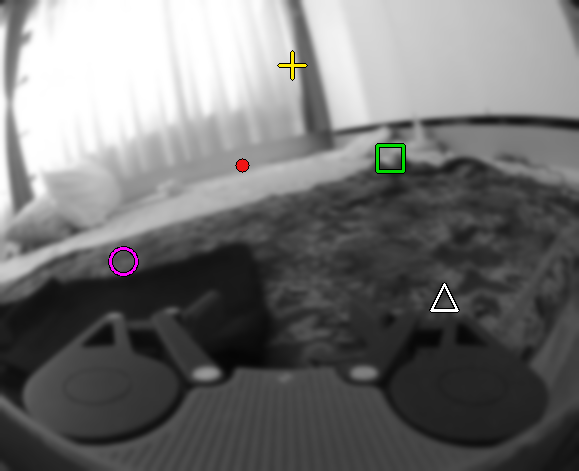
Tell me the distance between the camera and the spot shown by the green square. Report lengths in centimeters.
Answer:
The depth is 67.7 cm.
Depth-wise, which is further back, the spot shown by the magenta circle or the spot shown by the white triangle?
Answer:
The spot shown by the magenta circle is the farther one.
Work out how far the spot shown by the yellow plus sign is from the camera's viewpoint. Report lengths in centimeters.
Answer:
Roughly 167.0 cm.
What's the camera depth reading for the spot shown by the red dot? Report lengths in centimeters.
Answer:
Somewhere near 174.7 cm.
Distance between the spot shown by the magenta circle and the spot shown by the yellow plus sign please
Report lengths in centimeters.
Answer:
They're about 177.4 cm apart.
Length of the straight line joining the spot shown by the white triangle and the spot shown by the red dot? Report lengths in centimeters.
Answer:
approx 169.2 cm
